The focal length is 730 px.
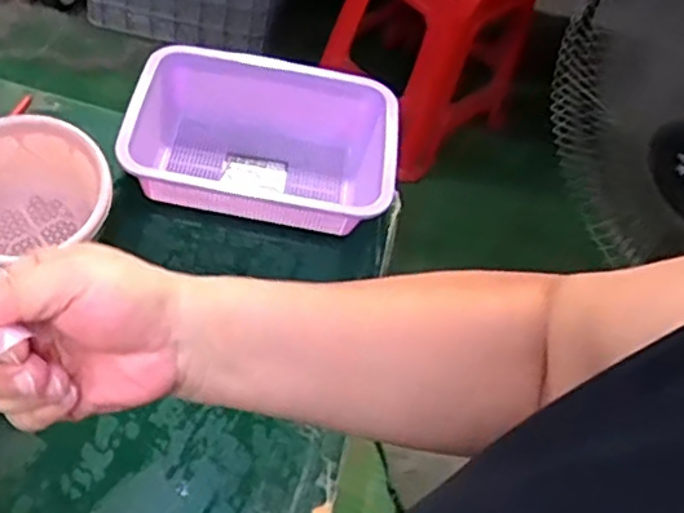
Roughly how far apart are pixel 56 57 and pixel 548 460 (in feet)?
5.976

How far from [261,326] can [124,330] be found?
0.063 metres

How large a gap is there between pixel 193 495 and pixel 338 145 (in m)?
0.397

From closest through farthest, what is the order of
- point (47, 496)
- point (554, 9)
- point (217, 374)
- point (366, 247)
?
point (217, 374), point (47, 496), point (366, 247), point (554, 9)

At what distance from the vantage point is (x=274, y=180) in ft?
2.468

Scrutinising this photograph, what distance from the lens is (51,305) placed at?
285 millimetres

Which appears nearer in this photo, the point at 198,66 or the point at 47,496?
the point at 47,496

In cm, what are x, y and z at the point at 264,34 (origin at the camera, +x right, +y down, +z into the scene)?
(-19.2, -54.8, 175.7)

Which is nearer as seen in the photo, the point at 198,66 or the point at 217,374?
the point at 217,374

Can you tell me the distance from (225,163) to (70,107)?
7.45 inches

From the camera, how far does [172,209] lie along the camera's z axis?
2.313 feet

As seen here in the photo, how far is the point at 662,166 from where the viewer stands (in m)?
0.630

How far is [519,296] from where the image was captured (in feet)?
1.209

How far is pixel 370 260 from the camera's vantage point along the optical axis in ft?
2.433

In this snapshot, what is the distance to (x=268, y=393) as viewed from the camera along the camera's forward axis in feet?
1.115

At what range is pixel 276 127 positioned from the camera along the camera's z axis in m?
0.785

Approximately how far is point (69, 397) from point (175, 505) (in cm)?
29.4

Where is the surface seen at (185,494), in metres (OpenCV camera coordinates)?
(-0.124, 0.188, 0.569)

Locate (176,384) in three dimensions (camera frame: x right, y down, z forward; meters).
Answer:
(-0.074, 0.057, 0.318)

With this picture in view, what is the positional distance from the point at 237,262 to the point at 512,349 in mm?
406

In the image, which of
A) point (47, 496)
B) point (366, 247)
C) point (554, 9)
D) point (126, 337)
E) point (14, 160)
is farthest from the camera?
point (554, 9)

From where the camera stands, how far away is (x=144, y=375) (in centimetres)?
31.0

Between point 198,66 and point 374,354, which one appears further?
point 198,66
